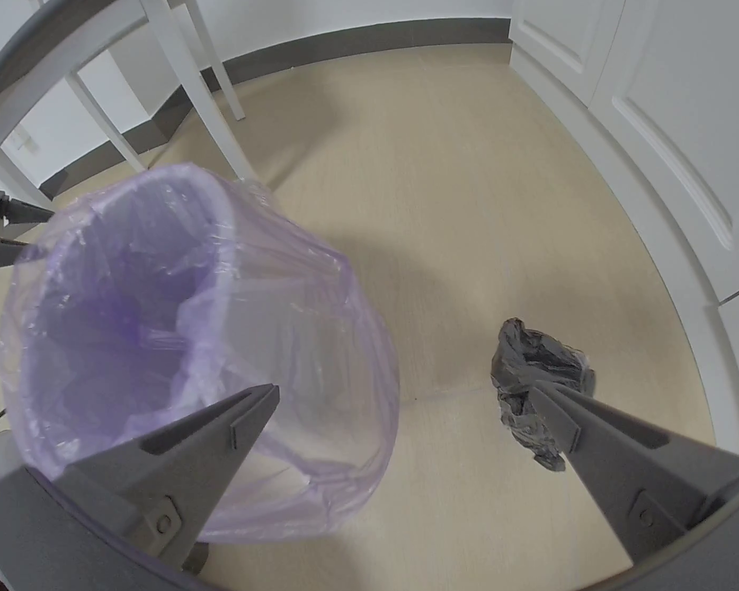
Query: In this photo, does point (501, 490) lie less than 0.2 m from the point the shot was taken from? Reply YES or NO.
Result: NO
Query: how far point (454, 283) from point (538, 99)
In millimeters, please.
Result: 554 mm
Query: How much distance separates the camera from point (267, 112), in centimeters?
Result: 61.4 cm
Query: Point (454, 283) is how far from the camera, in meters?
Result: 0.353 m
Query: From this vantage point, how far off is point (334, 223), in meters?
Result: 0.425 m
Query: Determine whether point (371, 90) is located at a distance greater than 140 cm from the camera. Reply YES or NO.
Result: NO
